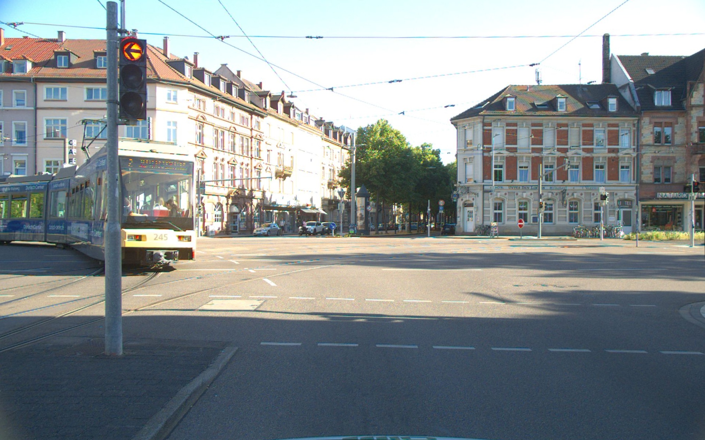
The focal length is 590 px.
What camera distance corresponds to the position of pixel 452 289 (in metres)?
12.4

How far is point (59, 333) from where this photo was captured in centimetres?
725

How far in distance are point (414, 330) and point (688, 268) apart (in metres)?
13.5

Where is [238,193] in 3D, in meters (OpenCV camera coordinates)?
(-14.02, -2.56, 69.23)

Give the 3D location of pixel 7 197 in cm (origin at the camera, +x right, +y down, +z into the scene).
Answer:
(-2033, -103, 3438)

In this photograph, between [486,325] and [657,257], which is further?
[657,257]

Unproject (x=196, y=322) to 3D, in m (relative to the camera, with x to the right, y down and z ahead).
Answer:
(-2.19, 1.37, 8.05)

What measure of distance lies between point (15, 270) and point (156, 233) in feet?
14.6

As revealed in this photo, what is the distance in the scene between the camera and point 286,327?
792 centimetres

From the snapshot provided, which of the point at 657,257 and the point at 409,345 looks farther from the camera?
the point at 657,257

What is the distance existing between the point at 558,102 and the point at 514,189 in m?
9.37

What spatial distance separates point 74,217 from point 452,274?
15265mm

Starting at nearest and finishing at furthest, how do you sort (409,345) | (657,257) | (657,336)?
(409,345) < (657,336) < (657,257)

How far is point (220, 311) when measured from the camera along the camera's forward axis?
8891mm

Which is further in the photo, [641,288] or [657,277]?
[657,277]

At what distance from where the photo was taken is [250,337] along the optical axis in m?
7.25

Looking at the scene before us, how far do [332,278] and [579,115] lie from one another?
4979 centimetres

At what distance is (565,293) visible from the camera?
1204cm

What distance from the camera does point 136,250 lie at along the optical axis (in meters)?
14.8

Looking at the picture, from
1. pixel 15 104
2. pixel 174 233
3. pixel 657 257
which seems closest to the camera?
pixel 174 233

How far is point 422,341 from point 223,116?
62.7 meters

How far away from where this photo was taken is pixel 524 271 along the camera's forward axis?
1661cm

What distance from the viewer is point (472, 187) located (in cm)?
5864
